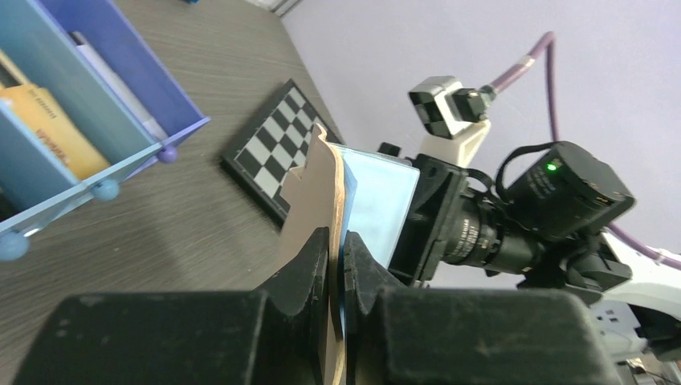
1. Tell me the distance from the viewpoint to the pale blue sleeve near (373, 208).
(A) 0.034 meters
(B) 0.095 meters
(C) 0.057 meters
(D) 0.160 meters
(D) 0.160 meters
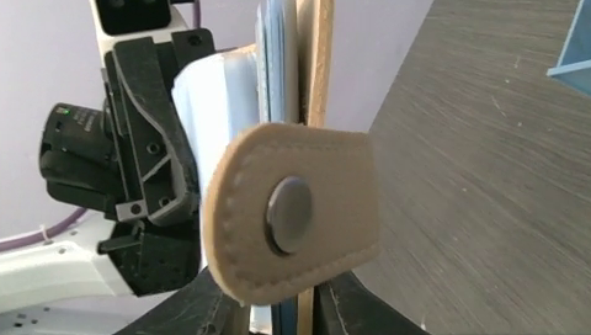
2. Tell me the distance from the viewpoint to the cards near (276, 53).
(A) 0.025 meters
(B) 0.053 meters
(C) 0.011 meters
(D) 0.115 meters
(D) 0.115 meters
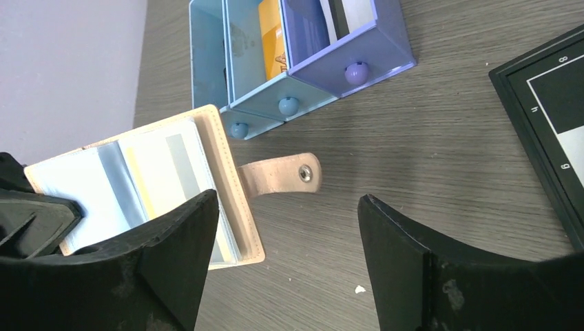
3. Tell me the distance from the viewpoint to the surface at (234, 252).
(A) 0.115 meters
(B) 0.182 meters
(B) 0.182 meters
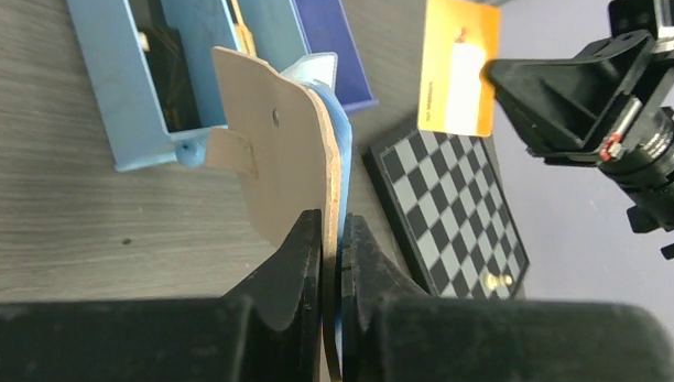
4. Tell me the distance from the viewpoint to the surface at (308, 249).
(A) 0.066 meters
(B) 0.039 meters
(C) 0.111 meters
(C) 0.111 meters
